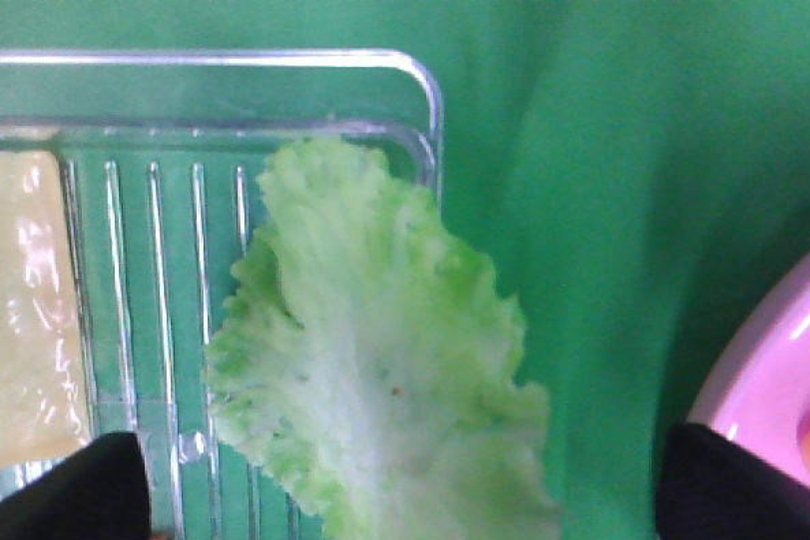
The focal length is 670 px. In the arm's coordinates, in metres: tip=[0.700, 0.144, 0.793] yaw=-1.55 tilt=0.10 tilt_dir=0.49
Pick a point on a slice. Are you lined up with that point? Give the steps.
Slice: at (26, 376)
Where the gripper would land: (401, 469)
Gap right in the image ≈ -0.099 m
Gap up in the image ≈ -0.006 m (measured parallel to the ground, though from here the point appears above the landing spot)
Image right, in the arm's axes = (cos(yaw), sin(yaw)) = (cos(-1.55), sin(-1.55)) = (0.021, -1.000)
Image up, in the arm's axes = (-sin(yaw), cos(yaw)) = (1.000, 0.021)
Move = gap right × image right + gap up × image up = -0.099 × (0.021, -1.000) + (-0.006) × (1.000, 0.021) = (-0.008, 0.099) m
Goal = tip + move = (0.700, 0.144) + (-0.008, 0.099) = (0.692, 0.243) m
Distance to move = √((-0.008)² + 0.099²) = 0.099 m
Lined up (within 0.02 m)? 0.099 ≥ 0.02, so no
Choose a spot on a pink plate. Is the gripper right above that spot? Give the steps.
Pink plate: at (773, 386)
Where the gripper would land: (401, 469)
Gap right in the image ≈ 0.088 m
Gap up in the image ≈ 0.000 m
Image right, in the arm's axes = (cos(yaw), sin(yaw)) = (cos(-1.55), sin(-1.55)) = (0.021, -1.000)
Image up, in the arm's axes = (-sin(yaw), cos(yaw)) = (1.000, 0.021)
Move = gap right × image right + gap up × image up = 0.088 × (0.021, -1.000) + 0.000 × (1.000, 0.021) = (0.002, -0.088) m
Goal = tip + move = (0.700, 0.144) + (0.002, -0.088) = (0.702, 0.056) m
Distance to move = √(0.002² + (-0.088)²) = 0.088 m
Lined up (within 0.02 m)? 0.088 ≥ 0.02, so no
